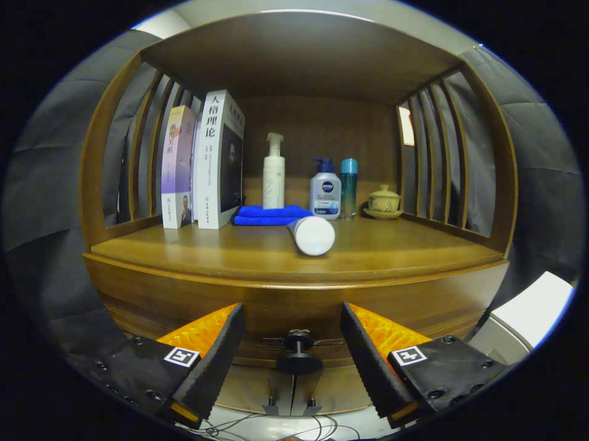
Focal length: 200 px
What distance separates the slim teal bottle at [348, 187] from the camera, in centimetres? Approximately 38.9 centimetres.
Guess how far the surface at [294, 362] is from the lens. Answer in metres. Approximately 0.108 metres.
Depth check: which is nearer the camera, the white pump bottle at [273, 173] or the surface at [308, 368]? The surface at [308, 368].
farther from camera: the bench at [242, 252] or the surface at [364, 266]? The bench at [242, 252].
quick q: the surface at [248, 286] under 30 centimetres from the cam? Yes.
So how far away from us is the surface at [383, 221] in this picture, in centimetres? Approximately 38.8 centimetres.
